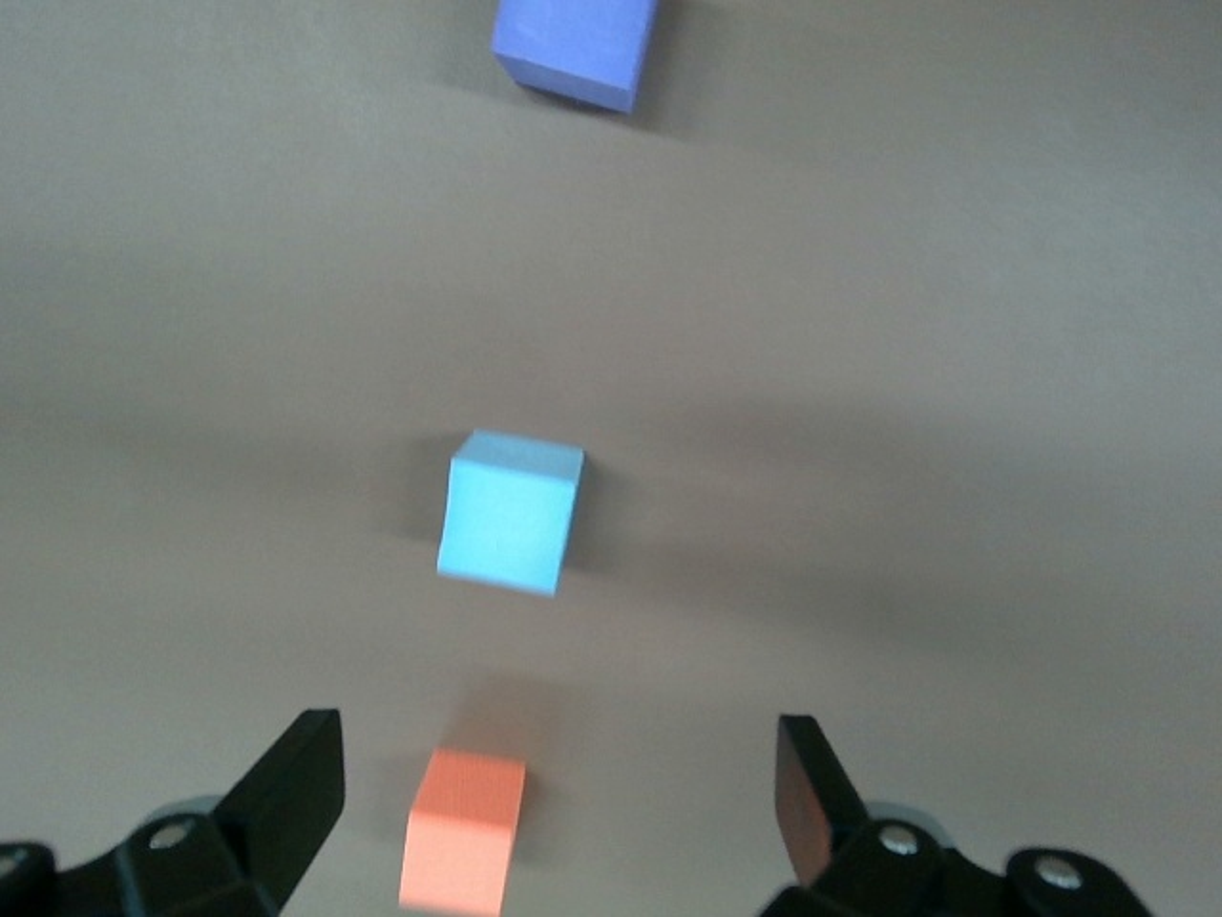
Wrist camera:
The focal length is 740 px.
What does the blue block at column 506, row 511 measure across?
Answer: Approximately 6 centimetres.
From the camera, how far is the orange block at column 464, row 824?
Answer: Approximately 42 centimetres.
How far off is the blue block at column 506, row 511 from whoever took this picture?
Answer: Approximately 36 centimetres.
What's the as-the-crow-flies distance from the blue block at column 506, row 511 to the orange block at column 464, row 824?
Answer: Approximately 20 centimetres.
